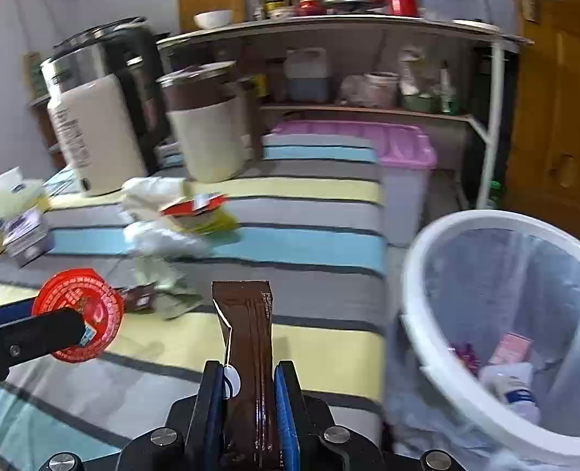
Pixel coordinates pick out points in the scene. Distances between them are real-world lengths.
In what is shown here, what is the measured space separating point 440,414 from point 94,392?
0.708 ft

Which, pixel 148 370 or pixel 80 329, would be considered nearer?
pixel 80 329

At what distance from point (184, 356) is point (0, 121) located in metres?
1.472

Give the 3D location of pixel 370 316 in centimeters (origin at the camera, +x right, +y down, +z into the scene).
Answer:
(5.2, 5.0, 20.4)

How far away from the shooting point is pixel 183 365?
17.9 cm

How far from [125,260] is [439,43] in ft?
4.222

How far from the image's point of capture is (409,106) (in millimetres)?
1090

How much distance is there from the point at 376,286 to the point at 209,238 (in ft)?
0.485

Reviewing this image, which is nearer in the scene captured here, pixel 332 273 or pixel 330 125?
pixel 332 273

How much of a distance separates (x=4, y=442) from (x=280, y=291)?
221 millimetres

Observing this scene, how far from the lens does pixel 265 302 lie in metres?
0.138

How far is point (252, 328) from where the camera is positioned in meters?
0.126

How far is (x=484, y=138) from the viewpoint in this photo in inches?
34.59

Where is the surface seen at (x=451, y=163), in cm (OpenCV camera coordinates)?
(69.5, -32.9, 129.6)

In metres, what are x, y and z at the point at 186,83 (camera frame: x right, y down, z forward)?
(-0.104, -0.167, 0.320)

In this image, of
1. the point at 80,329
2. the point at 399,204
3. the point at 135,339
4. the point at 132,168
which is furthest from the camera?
the point at 399,204

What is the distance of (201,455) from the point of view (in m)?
0.064

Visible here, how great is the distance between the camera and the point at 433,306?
28.6 cm

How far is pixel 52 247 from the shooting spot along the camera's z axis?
311 mm

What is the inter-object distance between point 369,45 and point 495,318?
47.09 inches

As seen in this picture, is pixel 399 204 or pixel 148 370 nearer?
pixel 148 370

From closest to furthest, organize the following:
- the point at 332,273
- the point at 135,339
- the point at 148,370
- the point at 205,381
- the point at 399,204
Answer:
1. the point at 205,381
2. the point at 148,370
3. the point at 135,339
4. the point at 332,273
5. the point at 399,204

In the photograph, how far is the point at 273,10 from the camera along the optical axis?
106.9cm
